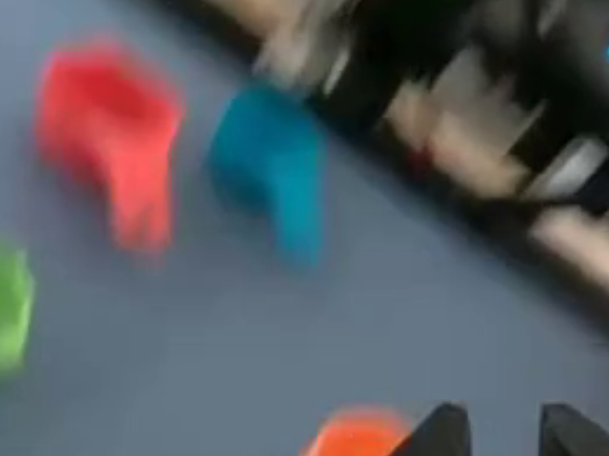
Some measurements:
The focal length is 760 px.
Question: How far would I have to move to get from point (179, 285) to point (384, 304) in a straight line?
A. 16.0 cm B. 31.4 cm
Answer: A

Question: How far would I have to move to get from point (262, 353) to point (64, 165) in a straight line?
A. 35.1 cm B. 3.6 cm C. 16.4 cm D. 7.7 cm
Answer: C

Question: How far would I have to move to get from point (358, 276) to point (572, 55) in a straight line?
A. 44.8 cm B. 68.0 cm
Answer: B

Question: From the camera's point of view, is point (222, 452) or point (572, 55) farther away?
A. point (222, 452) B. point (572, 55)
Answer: B

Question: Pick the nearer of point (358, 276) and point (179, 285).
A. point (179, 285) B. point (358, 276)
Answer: A

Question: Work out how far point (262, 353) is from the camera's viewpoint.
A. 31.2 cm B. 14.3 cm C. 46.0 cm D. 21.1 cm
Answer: C

